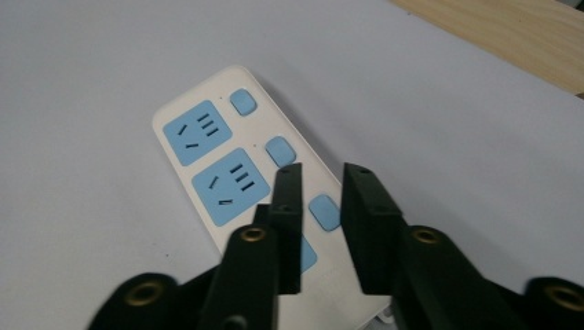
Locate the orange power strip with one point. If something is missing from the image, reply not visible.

not visible

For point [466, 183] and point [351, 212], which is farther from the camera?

point [466, 183]

